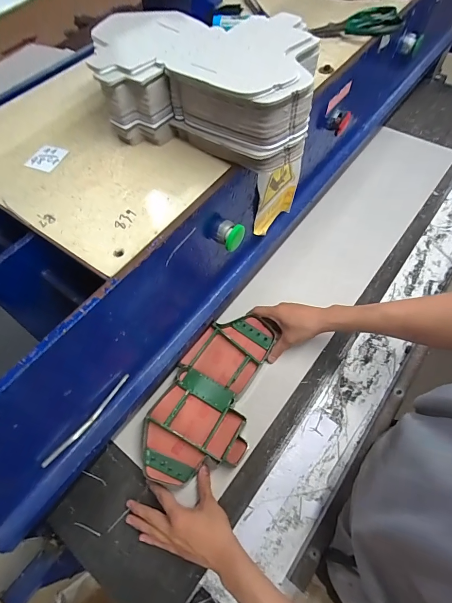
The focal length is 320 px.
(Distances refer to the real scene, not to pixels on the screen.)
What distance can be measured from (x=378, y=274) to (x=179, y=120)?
0.512 meters

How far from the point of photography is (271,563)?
474mm

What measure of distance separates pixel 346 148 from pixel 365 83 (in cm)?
23.4

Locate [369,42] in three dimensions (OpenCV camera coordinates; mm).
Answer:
(237, -429, 584)

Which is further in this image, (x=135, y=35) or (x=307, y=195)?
(x=307, y=195)

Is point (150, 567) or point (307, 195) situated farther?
point (307, 195)

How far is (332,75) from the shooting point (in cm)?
54.0

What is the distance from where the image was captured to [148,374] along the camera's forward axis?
0.479 metres

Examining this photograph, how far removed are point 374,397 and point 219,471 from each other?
12.40 inches

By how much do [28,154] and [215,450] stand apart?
51.8 cm

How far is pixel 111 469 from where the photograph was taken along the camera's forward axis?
524 millimetres

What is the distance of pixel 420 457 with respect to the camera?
0.326m

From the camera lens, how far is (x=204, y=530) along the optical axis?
0.431m

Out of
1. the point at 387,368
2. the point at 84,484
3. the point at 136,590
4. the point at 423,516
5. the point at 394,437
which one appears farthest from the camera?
the point at 387,368

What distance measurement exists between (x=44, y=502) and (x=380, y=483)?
0.416m

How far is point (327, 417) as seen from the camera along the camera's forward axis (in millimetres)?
583

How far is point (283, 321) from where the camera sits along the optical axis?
57.9cm

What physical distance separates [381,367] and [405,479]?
0.337m

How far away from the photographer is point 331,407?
595 mm

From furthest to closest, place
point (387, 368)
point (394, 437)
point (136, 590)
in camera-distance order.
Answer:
1. point (387, 368)
2. point (136, 590)
3. point (394, 437)

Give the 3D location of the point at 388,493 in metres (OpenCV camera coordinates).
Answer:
(0.169, 0.204, 0.337)

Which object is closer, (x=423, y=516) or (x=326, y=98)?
(x=423, y=516)

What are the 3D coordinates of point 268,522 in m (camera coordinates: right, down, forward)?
(0.065, 0.354, 0.499)
